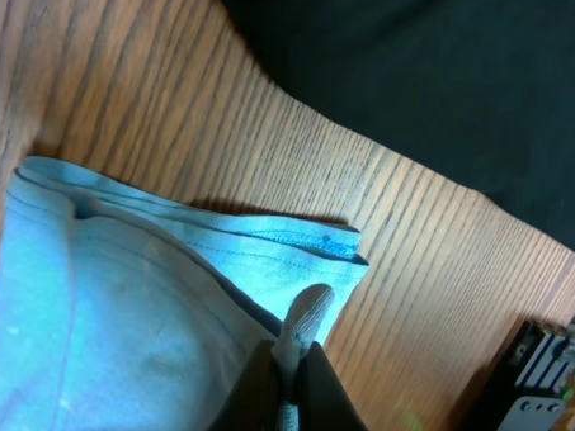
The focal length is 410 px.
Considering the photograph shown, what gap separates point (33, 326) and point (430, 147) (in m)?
0.216

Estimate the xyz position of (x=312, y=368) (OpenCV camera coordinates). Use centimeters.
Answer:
(0.5, 2.8, 7.7)

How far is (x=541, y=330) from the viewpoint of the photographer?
32.5 centimetres

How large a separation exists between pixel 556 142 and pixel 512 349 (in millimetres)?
176

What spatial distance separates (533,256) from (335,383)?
0.293 meters

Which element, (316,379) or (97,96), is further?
(97,96)

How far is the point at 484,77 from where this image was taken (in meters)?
0.217

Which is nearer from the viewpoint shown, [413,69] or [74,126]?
[74,126]

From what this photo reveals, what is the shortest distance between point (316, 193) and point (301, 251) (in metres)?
0.032

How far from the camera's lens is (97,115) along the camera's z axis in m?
0.172

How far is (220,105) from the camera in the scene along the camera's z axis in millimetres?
187

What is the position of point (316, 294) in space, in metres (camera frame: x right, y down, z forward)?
(0.007, 0.019, 0.097)

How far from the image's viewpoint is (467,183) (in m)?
0.247

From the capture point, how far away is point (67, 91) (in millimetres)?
165

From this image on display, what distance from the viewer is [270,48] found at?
171 millimetres

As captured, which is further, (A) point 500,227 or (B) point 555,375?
(B) point 555,375

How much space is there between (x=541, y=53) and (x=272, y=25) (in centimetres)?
16.1

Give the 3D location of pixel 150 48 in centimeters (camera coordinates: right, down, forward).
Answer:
(-5.7, -6.9, 16.9)

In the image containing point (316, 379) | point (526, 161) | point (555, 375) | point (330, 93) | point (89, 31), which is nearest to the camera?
point (316, 379)

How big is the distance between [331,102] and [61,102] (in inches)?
4.60

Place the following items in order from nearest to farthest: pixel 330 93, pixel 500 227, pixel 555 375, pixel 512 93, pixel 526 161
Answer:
pixel 330 93 → pixel 512 93 → pixel 526 161 → pixel 500 227 → pixel 555 375

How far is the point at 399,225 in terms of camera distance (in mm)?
250

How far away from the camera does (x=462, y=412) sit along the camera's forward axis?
1.127ft
